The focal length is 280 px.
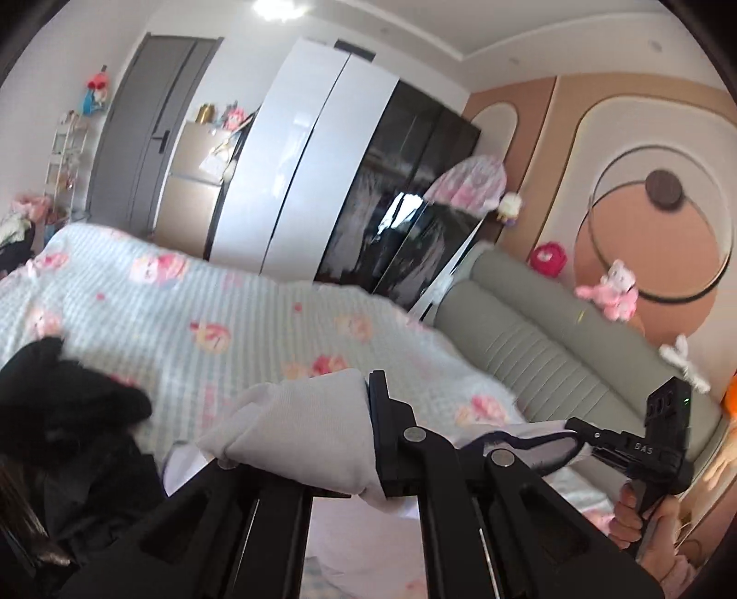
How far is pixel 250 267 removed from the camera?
191.7 cm

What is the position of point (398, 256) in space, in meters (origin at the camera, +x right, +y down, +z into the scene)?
(0.291, -0.389, 2.204)

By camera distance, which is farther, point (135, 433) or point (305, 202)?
point (305, 202)

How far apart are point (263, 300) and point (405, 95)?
1770 mm

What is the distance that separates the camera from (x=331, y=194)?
183.3 centimetres

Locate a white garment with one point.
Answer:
[294, 432]

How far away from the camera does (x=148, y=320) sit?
0.62m

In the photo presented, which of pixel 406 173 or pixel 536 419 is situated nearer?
pixel 536 419

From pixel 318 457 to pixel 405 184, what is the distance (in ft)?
7.05

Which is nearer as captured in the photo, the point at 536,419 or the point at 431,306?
the point at 536,419

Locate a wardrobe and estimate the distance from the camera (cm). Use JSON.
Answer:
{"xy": [322, 161], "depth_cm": 170.7}

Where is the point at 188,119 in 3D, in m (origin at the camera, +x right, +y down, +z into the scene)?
(-1.394, -1.503, 1.597)

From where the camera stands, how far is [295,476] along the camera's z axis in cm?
6.3

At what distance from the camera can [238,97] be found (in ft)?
5.29

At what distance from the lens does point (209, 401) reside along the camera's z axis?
53.7cm

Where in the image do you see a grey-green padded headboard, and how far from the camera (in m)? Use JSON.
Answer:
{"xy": [552, 349], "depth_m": 0.912}

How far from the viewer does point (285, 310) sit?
938mm

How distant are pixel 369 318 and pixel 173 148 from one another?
7.290 feet

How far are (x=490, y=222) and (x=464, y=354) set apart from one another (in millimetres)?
854

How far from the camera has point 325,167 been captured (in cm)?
173.4
